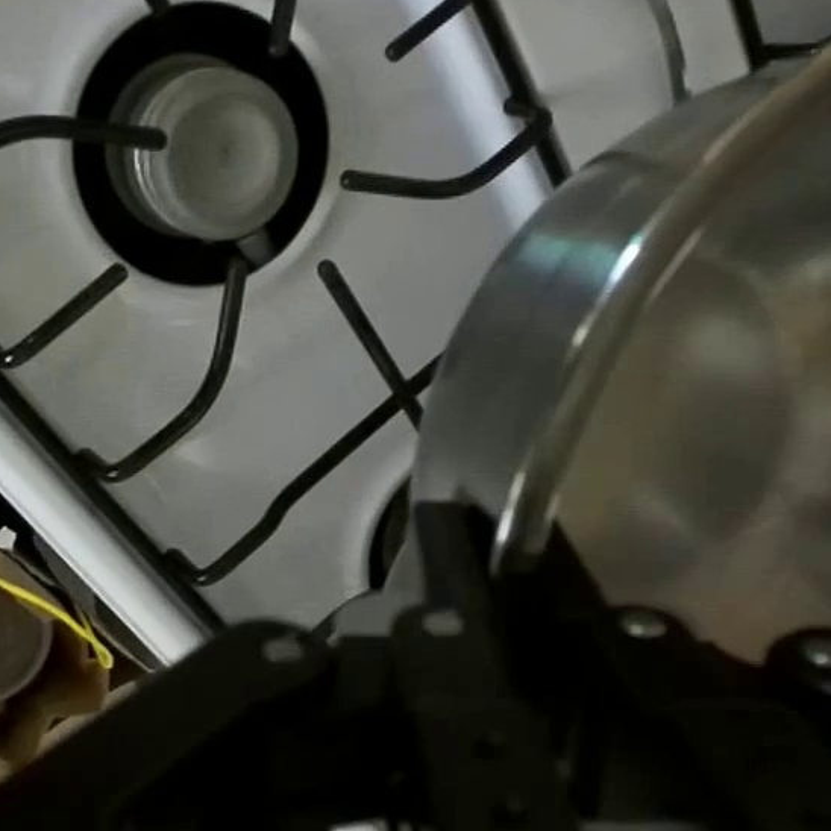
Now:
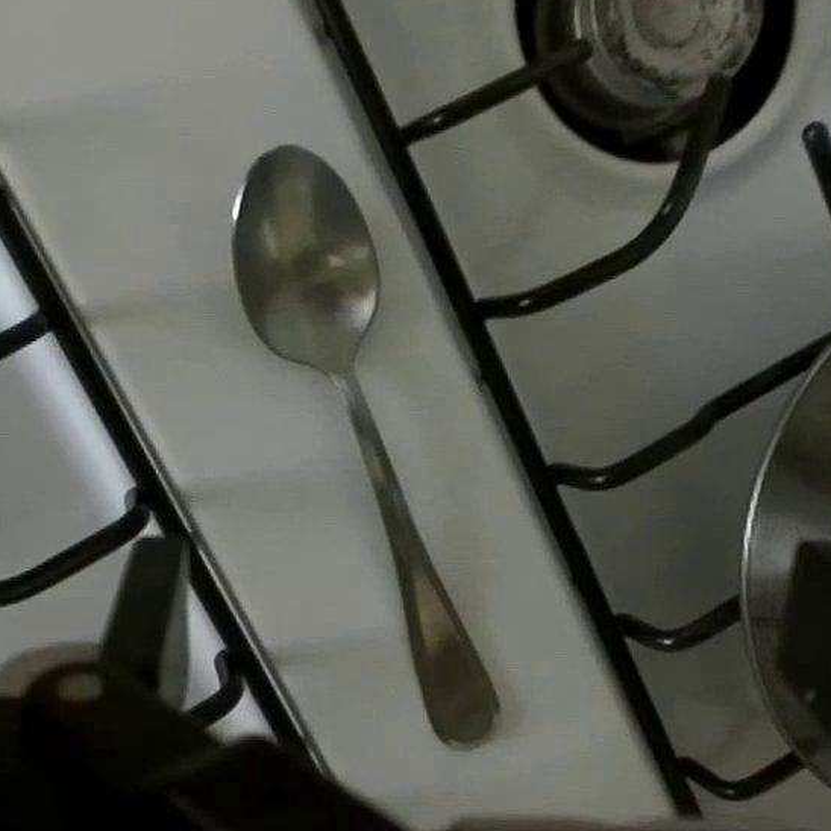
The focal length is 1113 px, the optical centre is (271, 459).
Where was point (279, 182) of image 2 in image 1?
out of view
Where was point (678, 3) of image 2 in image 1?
out of view
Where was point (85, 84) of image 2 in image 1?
out of view
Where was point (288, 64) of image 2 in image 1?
out of view
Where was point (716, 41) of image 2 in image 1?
out of view
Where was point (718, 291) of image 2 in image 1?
out of view
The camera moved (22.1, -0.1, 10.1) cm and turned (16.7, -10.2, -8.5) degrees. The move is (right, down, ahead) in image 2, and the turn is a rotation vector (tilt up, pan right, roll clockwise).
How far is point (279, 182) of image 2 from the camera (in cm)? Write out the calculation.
Same point in image 1: out of view, so can't triangulate
Depth by eye: about 29.6 cm
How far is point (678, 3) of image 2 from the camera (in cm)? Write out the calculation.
Same point in image 1: out of view, so can't triangulate
Depth by eye: about 35.4 cm
